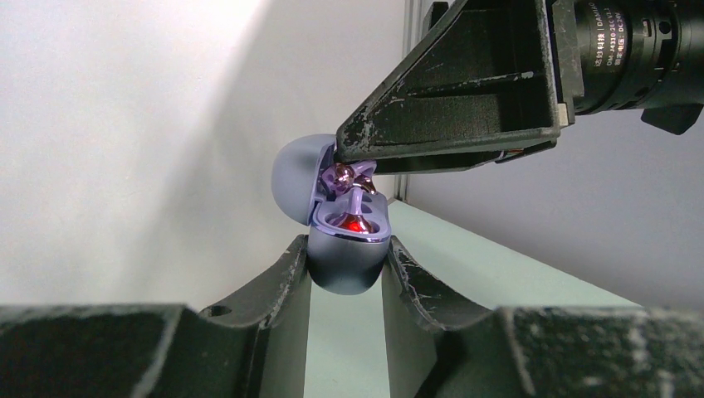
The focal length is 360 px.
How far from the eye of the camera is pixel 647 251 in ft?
2.144

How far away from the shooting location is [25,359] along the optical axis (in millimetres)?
31

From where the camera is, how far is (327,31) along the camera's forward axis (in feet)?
2.062

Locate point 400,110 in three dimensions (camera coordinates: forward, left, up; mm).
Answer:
(136, -17, 34)

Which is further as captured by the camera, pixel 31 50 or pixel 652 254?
pixel 652 254

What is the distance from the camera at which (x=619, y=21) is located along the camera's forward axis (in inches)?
6.12

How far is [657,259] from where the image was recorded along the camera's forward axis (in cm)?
64.8

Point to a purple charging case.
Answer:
[348, 265]

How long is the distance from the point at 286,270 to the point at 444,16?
113 millimetres

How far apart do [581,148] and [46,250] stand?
0.844m

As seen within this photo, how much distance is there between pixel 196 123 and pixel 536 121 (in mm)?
483

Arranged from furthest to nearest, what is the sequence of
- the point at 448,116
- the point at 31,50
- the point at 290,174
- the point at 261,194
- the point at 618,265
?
the point at 618,265
the point at 261,194
the point at 31,50
the point at 448,116
the point at 290,174

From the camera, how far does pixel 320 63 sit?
641 mm

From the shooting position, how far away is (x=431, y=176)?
919 millimetres

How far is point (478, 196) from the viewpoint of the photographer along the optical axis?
84.7cm

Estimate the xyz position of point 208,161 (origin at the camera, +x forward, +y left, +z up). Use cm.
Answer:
(54.3, 22.2, 5.8)

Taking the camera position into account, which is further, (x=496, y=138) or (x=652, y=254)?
(x=652, y=254)

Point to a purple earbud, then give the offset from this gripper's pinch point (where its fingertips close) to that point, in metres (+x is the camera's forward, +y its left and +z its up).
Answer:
[355,189], offset (-0.024, -0.002, 0.022)

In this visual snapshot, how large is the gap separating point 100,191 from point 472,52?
0.481 meters
